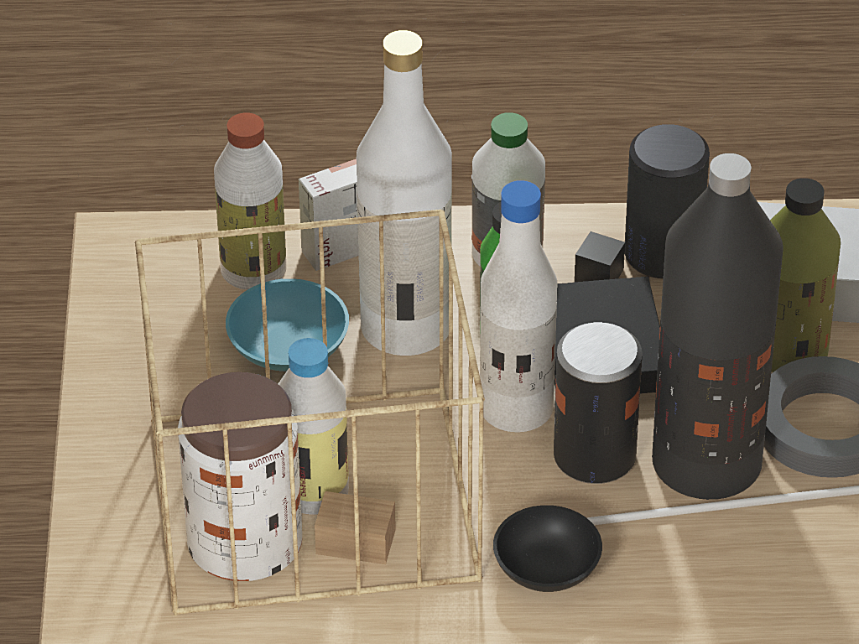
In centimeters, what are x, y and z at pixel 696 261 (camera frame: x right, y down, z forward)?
(19.8, -4.5, 241.1)

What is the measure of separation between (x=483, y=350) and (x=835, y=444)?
0.946 ft

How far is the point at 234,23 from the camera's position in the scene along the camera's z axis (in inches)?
165.75

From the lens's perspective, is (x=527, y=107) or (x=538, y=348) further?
(x=527, y=107)

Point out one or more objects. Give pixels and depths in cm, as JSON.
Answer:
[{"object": "jar", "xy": [247, 474], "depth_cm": 242.1}]

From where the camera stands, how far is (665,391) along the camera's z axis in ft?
8.263

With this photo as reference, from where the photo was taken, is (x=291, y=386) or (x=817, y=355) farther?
(x=817, y=355)

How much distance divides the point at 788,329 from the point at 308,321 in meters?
0.398

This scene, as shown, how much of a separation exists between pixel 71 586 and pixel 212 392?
0.647ft

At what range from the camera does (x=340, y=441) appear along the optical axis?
2522 millimetres

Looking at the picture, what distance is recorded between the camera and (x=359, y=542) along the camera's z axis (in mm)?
2460

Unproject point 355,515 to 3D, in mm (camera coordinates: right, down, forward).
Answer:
(-56, 145, 2437)

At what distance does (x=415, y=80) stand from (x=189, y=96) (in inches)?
63.71

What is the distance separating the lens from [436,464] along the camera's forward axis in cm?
259.9

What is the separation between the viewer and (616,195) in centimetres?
396.9

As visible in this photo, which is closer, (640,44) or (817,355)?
(817,355)

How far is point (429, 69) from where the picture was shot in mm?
4143

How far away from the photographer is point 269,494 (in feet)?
8.023
